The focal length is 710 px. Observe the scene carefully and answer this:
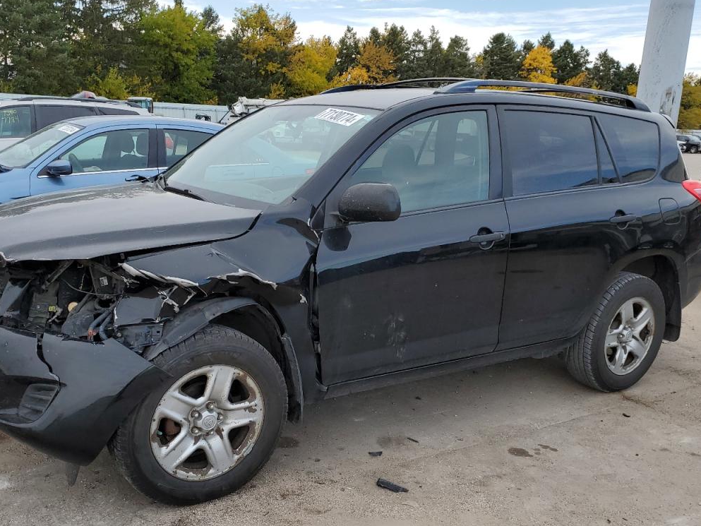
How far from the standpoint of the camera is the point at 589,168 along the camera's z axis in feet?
14.5

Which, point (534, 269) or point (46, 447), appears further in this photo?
point (534, 269)

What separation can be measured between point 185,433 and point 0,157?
213 inches

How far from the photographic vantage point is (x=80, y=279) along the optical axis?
9.85 ft

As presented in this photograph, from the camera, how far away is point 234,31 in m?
71.9

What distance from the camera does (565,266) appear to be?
165 inches

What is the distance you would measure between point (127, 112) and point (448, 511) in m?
10.3

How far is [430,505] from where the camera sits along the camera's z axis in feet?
10.6

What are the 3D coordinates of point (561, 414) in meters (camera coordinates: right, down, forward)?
(1.30, 0.93, 4.42)

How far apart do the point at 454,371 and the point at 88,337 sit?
1.98m

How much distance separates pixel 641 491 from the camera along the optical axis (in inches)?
138

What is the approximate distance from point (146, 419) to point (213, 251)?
0.75 m

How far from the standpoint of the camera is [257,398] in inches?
124

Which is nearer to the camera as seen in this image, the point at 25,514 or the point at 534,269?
the point at 25,514

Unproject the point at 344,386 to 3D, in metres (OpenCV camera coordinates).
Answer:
(-0.03, 0.61, 3.48)

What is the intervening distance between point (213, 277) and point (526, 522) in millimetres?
1748

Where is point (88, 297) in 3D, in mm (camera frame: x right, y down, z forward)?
(-1104, 145, 2950)

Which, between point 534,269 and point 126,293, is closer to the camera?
point 126,293

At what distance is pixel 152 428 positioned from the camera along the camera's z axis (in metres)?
2.86

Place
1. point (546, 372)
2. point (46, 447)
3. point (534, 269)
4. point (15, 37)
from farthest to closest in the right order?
1. point (15, 37)
2. point (546, 372)
3. point (534, 269)
4. point (46, 447)

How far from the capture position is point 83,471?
3329mm

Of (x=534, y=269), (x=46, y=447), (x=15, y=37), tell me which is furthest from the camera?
(x=15, y=37)

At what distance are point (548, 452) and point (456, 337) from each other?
2.69 ft
